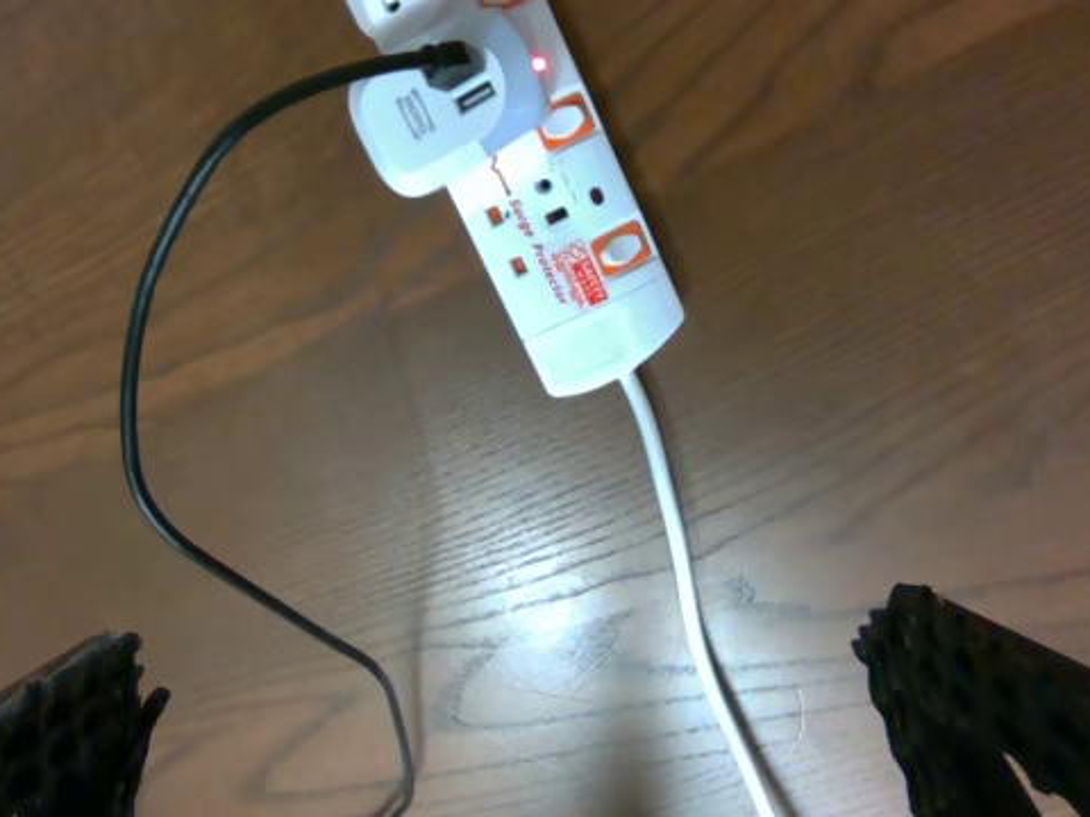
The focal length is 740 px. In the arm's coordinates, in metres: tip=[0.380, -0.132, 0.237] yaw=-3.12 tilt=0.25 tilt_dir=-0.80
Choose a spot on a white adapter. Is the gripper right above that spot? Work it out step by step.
White adapter: pixel (496, 137)
Spot straight below the gripper: (573, 362)
Error right in the picture ~ -0.028 m
Error up in the picture ~ 0.087 m
Picture right, in the arm's axes = (cos(yaw), sin(yaw)) = (cos(-3.12), sin(-3.12)) = (-1.000, -0.022)
Picture up, in the arm's axes = (-sin(yaw), cos(yaw)) = (0.022, -1.000)
Move = error right * picture right + error up * picture up = -0.028 * (-1.000, -0.022) + 0.087 * (0.022, -1.000) = (0.030, -0.086) m
Target = tip + move = (0.380, -0.132) + (0.030, -0.086) = (0.410, -0.218) m
Length of the move = sqrt(0.030**2 + (-0.086)**2) = 0.091 m
Lined up (within 0.02 m)? 0.091 >= 0.02, so no
